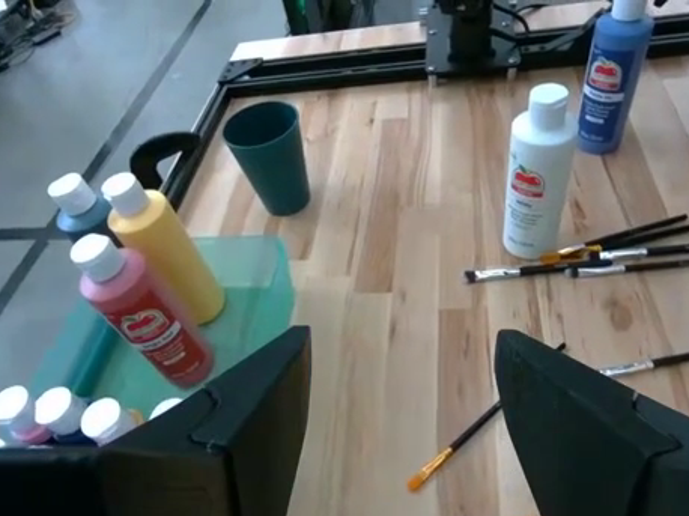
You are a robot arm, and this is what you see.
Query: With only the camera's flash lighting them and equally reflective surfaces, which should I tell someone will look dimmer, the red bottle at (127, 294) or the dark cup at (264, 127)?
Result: the dark cup
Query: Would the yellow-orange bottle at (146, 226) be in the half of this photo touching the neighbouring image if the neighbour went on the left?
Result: yes
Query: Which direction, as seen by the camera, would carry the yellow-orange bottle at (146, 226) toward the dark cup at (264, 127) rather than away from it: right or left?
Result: right
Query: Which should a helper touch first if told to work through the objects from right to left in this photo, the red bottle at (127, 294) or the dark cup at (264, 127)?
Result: the dark cup
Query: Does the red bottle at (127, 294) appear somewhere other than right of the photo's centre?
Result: yes
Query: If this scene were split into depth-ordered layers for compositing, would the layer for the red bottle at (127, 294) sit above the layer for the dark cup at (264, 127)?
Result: yes
